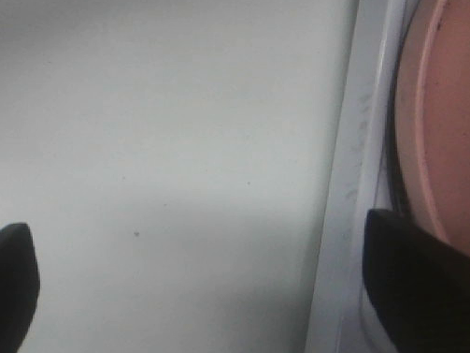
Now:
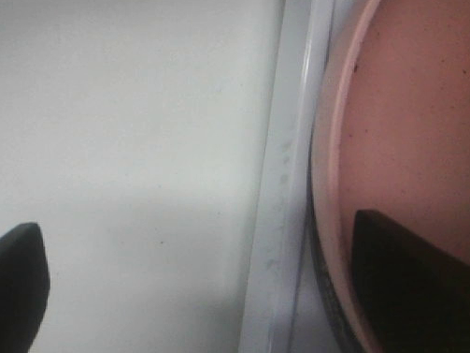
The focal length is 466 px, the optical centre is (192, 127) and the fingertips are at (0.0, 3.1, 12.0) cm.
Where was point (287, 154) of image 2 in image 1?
[366, 104]
